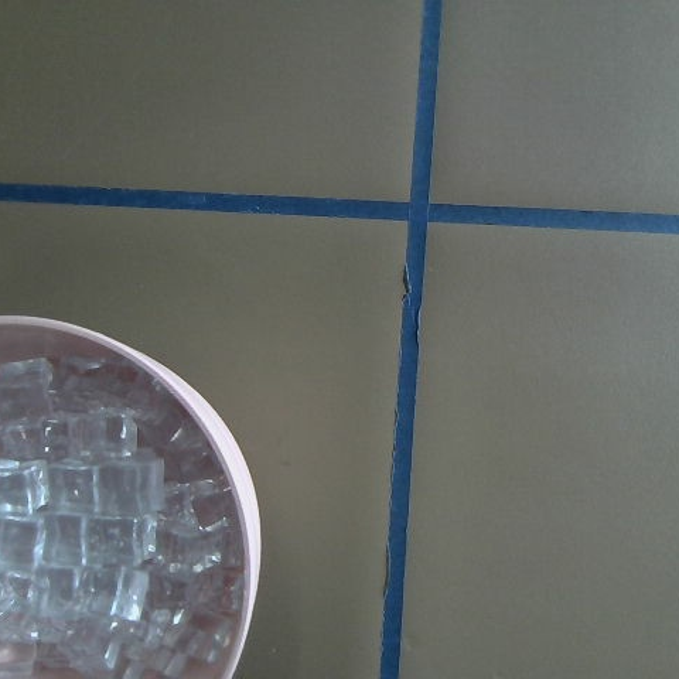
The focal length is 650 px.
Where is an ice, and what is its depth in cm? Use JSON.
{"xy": [12, 487], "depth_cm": 30.0}
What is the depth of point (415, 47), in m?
0.354
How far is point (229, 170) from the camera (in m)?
0.359
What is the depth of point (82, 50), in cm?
36.4
